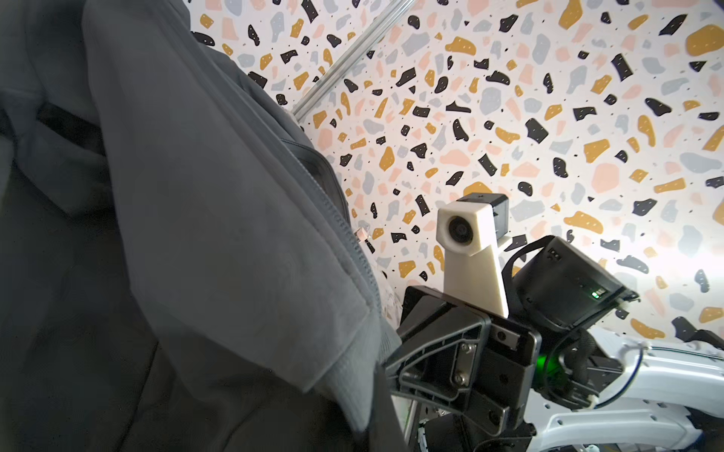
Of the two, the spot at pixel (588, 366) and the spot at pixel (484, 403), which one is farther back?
spot at pixel (588, 366)

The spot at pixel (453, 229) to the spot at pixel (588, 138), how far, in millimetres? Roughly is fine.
655

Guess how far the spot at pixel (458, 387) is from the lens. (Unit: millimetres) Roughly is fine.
172

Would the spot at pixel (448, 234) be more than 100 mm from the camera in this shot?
Yes.

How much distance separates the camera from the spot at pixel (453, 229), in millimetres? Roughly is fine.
184

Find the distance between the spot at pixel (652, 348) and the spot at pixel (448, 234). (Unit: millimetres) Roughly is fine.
312

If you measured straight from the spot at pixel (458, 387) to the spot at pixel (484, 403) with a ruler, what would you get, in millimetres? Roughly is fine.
19

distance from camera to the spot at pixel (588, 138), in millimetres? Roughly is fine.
588

